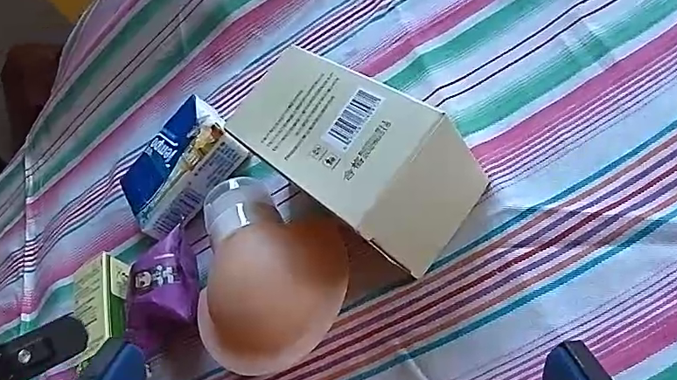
For horizontal centring in the image, the purple snack packet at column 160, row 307 has to move to the right.
For the purple snack packet at column 160, row 307 to end up where the small box at column 383, row 158 is, the camera-frame move is 99 mm right, 65 mm up and 56 mm back.
